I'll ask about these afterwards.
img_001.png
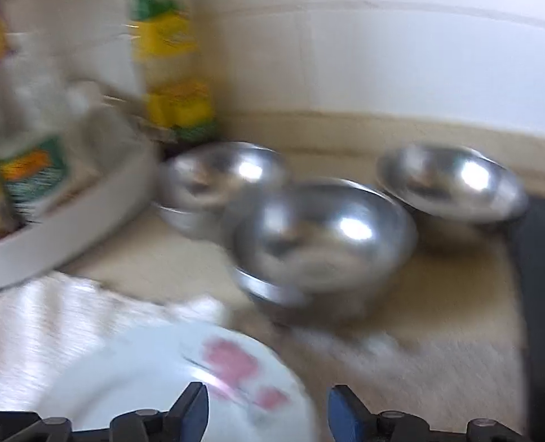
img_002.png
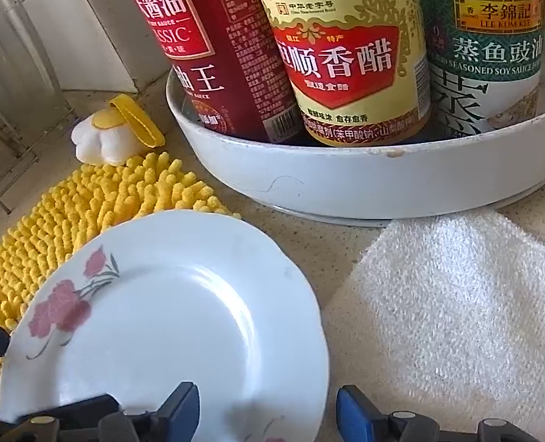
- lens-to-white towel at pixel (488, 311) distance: 6.3in
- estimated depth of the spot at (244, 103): 7.9in
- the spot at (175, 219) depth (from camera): 8.6in
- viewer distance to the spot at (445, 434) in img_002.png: 3.3in
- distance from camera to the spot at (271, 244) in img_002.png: 7.5in
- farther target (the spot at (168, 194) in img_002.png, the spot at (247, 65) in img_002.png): the spot at (168, 194) in img_002.png
